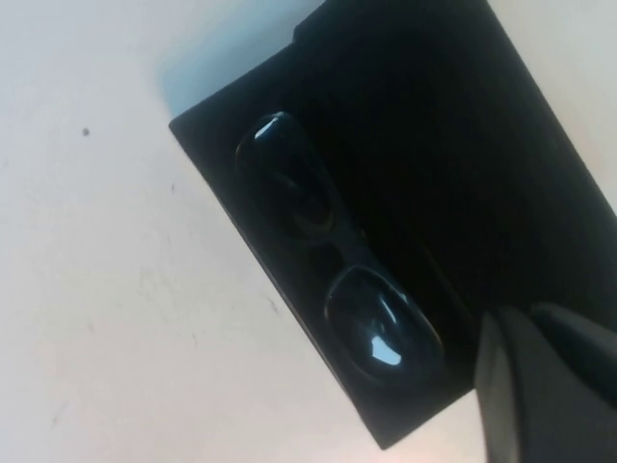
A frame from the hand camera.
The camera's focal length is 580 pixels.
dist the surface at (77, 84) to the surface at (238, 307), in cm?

They're about 13.1 centimetres apart.

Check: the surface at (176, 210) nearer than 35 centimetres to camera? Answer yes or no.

yes

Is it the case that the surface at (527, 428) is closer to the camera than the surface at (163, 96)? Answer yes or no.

yes

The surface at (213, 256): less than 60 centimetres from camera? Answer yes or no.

yes

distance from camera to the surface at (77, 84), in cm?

That's 28.1 centimetres.

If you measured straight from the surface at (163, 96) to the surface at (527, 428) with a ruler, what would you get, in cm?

Straight line: 24.5 centimetres.

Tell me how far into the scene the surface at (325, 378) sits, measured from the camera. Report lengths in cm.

Close to 28.3 centimetres.

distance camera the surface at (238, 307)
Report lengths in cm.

28.2 centimetres or so.

